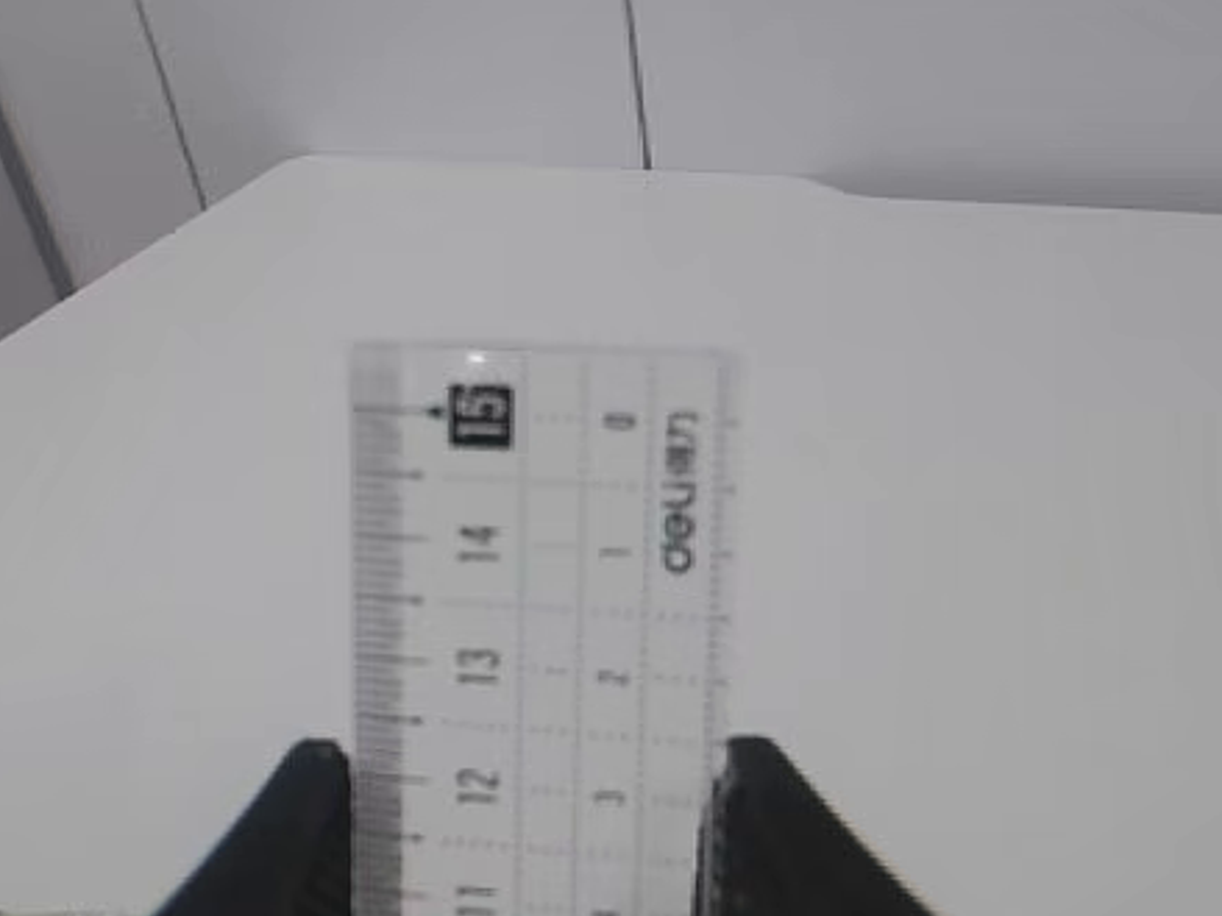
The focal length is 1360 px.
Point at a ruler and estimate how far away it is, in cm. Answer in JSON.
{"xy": [541, 491], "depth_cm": 10.3}
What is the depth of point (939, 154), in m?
0.770
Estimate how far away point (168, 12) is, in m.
0.976
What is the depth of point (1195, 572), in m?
0.489
